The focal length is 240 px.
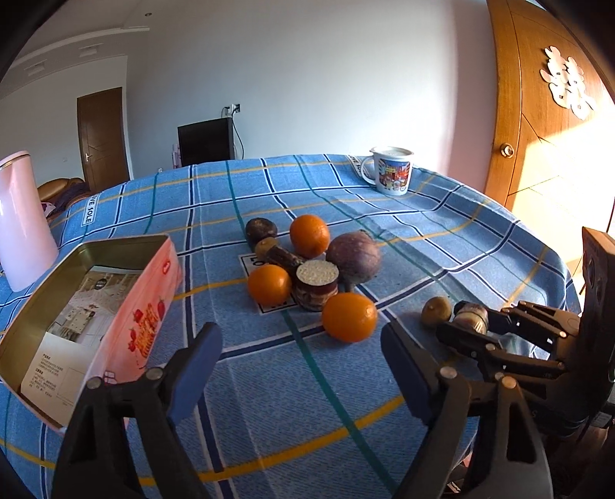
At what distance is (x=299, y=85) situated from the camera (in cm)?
115.1

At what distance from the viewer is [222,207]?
1.262ft

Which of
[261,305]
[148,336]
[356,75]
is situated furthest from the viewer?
[356,75]

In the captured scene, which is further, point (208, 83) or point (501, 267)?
point (208, 83)

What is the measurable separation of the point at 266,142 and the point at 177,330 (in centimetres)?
161.3

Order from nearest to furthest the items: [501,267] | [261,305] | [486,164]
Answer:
[261,305], [501,267], [486,164]

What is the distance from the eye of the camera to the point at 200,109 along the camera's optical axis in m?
1.681

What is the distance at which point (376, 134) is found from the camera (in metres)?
1.078

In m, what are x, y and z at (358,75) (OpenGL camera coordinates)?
(0.312, 1.013, -0.938)

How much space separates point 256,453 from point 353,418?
5.9 cm

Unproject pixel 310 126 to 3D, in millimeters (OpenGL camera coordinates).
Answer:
(60, 830, -1263)

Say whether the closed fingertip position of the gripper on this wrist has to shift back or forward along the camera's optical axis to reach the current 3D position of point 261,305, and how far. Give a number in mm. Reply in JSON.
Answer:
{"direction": "forward", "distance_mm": 65}

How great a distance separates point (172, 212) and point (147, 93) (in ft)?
11.124

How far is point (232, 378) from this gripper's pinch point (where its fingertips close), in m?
0.059

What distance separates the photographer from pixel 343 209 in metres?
0.374

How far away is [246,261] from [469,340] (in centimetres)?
22.2

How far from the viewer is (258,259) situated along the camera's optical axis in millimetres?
248

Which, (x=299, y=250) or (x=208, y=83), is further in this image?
(x=208, y=83)

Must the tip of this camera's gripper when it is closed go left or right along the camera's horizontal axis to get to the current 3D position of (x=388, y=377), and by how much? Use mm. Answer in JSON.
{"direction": "right", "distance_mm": 59}

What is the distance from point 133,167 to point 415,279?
15.127 ft

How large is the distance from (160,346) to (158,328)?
0.064 feet

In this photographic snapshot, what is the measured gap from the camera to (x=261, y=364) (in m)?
0.145

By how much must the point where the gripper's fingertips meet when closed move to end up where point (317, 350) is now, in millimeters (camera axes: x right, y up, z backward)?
(12, -27, -27)

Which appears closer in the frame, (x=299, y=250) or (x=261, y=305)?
(x=261, y=305)

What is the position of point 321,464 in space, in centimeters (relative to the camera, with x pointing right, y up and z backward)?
(1.1, -10.7, -9.0)

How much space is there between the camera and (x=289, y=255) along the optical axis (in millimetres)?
203

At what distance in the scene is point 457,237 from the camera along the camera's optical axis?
314 mm
